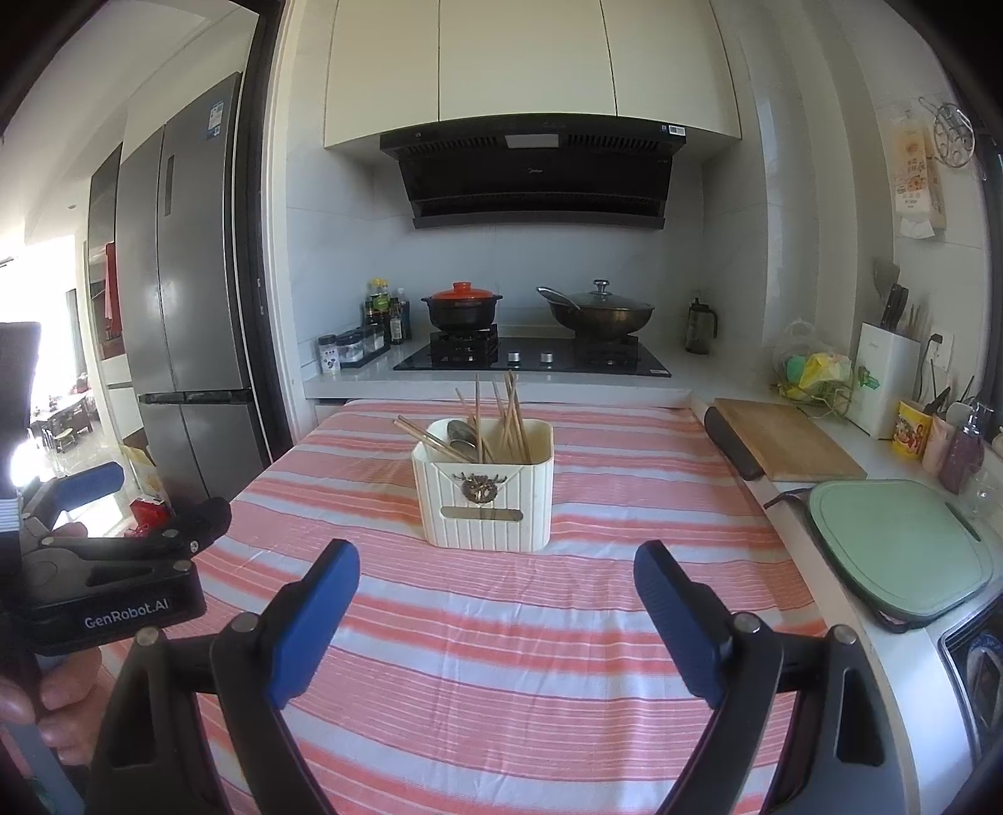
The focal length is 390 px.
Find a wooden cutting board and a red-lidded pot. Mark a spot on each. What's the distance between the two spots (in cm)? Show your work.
Wooden cutting board: at (782, 437), depth ≈ 54.8 cm
Red-lidded pot: at (464, 306), depth ≈ 108.9 cm
Offset in the image plane ≈ 70.9 cm
Depth offset = 108.9 - 54.8 = 54.1 cm
Distance = √(offset in the image plane² + depth offset²) = √(70.9² + 54.1²) = 89.2 cm
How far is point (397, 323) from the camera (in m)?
1.36
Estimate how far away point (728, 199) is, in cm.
89.3
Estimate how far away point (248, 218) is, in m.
0.73
